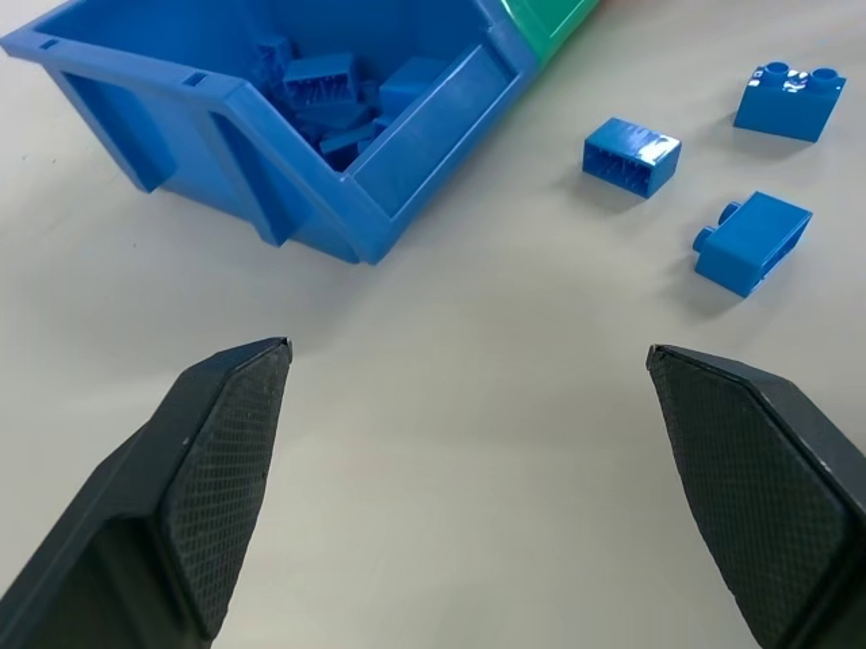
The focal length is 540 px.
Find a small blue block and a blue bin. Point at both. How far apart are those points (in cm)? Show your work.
Small blue block: at (755, 233), depth ≈ 17.4 cm
Blue bin: at (157, 73), depth ≈ 17.3 cm
Difference across the image ≈ 20.4 cm
Depth difference = 17.4 - 17.3 = 0.1 cm
Distance = √(difference across the image² + depth difference²) = √(20.4² + 0.1²) = 20.4 cm
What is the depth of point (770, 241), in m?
0.171
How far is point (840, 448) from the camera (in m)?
0.063
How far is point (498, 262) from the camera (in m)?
0.200
